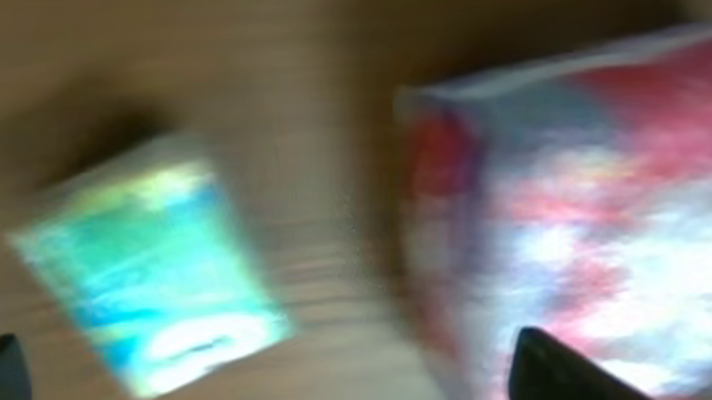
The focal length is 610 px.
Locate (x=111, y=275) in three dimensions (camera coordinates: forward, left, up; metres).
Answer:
(0.160, 0.066, -0.020)

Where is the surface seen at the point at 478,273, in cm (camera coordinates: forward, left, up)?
(19.1, -3.6, -2.2)

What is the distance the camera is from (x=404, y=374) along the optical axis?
0.270 m

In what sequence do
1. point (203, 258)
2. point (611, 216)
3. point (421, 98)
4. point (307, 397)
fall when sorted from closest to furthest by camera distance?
point (203, 258)
point (611, 216)
point (421, 98)
point (307, 397)

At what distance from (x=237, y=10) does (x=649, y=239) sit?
5.48 inches

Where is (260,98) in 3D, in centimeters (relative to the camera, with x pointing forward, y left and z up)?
(19.4, 3.1, 3.3)

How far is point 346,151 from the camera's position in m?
0.213

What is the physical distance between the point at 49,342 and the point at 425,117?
149 millimetres

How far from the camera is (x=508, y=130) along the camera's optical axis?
0.175 metres

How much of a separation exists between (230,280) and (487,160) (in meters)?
0.079

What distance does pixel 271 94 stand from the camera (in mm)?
194

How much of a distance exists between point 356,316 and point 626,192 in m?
0.110

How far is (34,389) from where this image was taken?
0.209 metres

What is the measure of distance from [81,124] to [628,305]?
17.7cm

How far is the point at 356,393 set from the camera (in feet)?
0.868

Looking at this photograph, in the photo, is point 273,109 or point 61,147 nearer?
point 61,147

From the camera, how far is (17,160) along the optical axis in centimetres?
17.3

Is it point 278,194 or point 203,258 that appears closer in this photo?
point 203,258

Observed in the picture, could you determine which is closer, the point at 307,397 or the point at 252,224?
the point at 252,224

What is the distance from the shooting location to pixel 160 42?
0.174m

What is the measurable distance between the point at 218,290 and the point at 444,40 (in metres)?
0.111

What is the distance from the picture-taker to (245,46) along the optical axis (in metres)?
0.184

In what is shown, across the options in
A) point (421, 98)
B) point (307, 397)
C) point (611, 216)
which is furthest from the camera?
point (307, 397)
